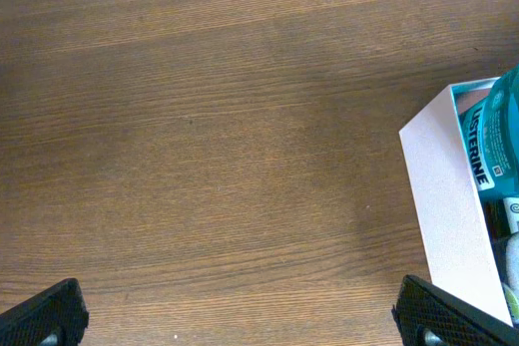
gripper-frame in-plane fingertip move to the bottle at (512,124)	0.15 m right, 0.02 m up
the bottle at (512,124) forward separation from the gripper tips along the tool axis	0.11 m
